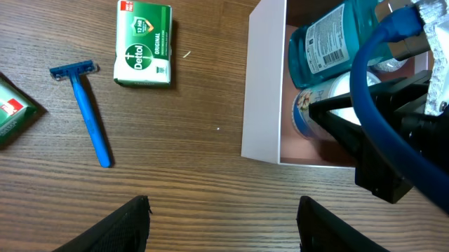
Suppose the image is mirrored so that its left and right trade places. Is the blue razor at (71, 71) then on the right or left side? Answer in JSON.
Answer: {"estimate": "right"}
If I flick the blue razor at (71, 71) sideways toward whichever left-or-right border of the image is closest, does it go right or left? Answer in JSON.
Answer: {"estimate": "left"}
